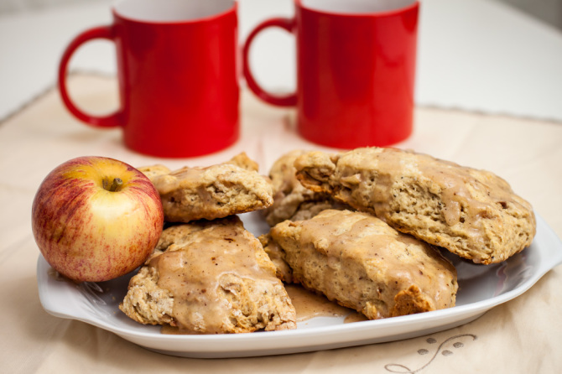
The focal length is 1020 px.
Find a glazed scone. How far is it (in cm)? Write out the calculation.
Location: (426, 199)
Endpoints: (297, 159), (533, 233)
Apparent size = sqrt((533 - 297)**2 + (233 - 159)**2) = 247 px
Physical size ~ 13.2 cm
Depth = focal length * physical size / apparent size = 1020 * 13.2 / 247 = 54.5 cm
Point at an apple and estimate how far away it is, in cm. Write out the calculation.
Location: (96, 218)
Endpoints: (33, 225), (162, 213)
Apparent size = sqrt((162 - 33)**2 + (225 - 213)**2) = 130 px
Physical size ~ 6.7 cm
Depth = focal length * physical size / apparent size = 1020 * 6.7 / 130 = 52.6 cm
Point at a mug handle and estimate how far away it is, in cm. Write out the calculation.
Location: (62, 78)
Endpoints: (82, 32), (89, 124)
Apparent size = sqrt((89 - 82)**2 + (124 - 32)**2) = 92 px
Physical size ~ 6.8 cm
Depth = focal length * physical size / apparent size = 1020 * 6.8 / 92 = 75.4 cm
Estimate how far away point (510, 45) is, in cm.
100.1
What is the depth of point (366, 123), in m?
0.751
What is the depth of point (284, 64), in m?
0.986
